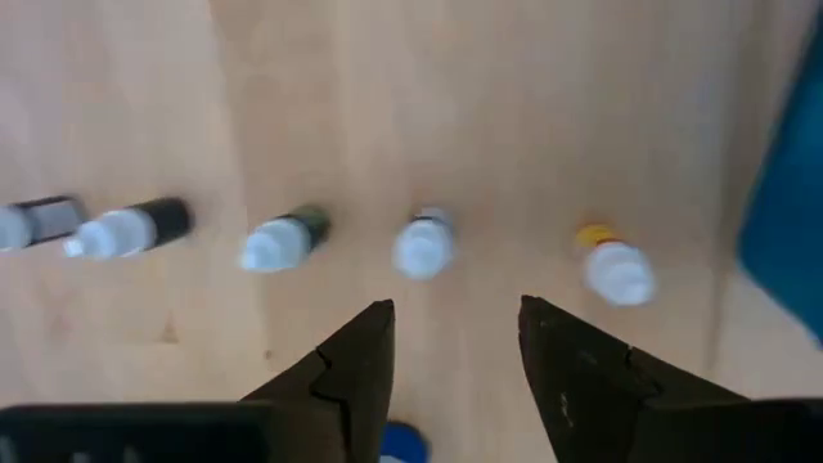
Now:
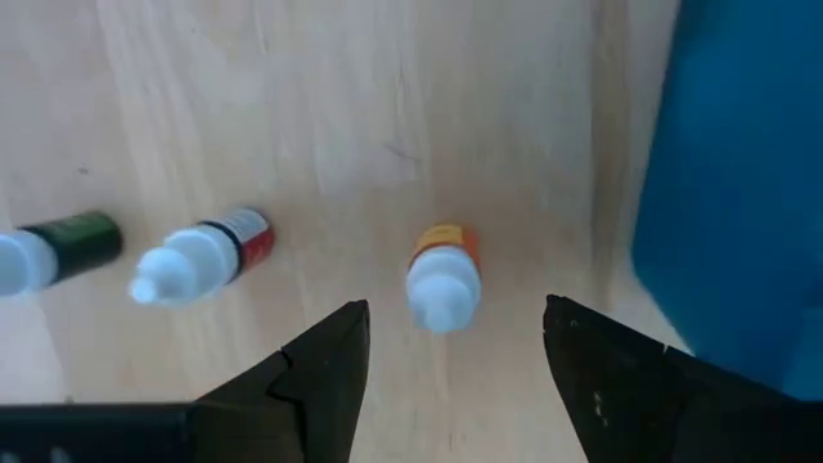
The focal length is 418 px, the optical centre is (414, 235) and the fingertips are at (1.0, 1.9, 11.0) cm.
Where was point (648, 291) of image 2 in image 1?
[758, 280]
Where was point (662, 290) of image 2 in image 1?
[773, 278]
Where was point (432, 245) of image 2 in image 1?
[601, 240]
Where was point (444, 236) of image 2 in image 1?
[605, 234]
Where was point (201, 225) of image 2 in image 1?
[422, 217]
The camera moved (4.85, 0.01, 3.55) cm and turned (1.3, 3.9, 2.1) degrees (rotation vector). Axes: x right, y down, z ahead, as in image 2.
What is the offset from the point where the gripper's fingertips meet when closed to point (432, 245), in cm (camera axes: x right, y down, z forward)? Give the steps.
Same point in image 1: (601, 240)
Lens distortion: small
With the camera's turn undone = (601, 240) rotated by (-1.3, -3.9, -2.1) degrees = (568, 243)
Disparity in x = 568 - 432 = 136 px
Pixels from centre = 568 - 414 = 154 px
Depth = (focal length * move right - pixels from centre * move ahead) / disparity = (418 * 4.85 - 154 * 3.55) / 136 = (2027.3 - 546.7) / 136 = 1480.6 / 136 = 10.9 cm
Right of the camera = (x - centre x) * depth / focal length = (432 - 414) * 10.9 / 418 = 0.5 cm
Down from the camera = (y - centre y) * depth / focal length = (245 - 235) * 10.9 / 418 = 0.3 cm
From the fingertips = (right, down, depth) - fingertips = (0.5, 0.3, 10.9) - (1.0, 1.9, 11.0) = (-0.5, -1.6, -0.1) cm
Between the fingers? maybe
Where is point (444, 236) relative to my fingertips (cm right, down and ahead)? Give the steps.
Same point in image 1: (605, 234)
Lens distortion: small
With the camera's turn undone = (605, 234) rotated by (-1.3, -3.9, -2.1) degrees = (572, 237)
Disparity in x = 572 - 444 = 128 px
Pixels from centre = 572 - 414 = 158 px
Depth = (focal length * move right - pixels from centre * move ahead) / disparity = (418 * 4.85 - 158 * 3.55) / 128 = (2027.3 - 560.9) / 128 = 1466.4 / 128 = 11.5 cm
Right of the camera = (x - centre x) * depth / focal length = (444 - 414) * 11.5 / 418 = 0.8 cm
Down from the camera = (y - centre y) * depth / focal length = (236 - 235) * 11.5 / 418 = 0.0 cm
From the fingertips = (right, down, depth) - fingertips = (0.8, 0.0, 11.5) - (1.0, 1.9, 11.0) = (-0.2, -1.9, 0.5) cm
Between the fingers? maybe
